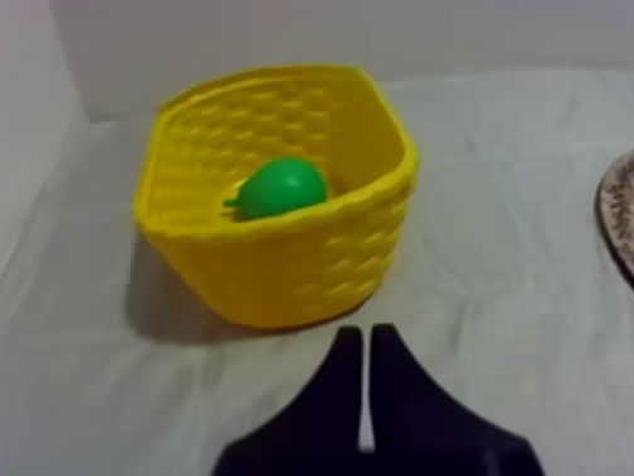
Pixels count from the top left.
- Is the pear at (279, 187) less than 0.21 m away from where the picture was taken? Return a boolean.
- false
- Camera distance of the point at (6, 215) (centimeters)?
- 48.9 cm
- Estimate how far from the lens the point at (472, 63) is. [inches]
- 25.8 in
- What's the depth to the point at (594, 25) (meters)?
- 0.606 m
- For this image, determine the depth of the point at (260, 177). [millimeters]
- 417 mm
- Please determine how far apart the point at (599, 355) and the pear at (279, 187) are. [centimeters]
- 28.4 cm
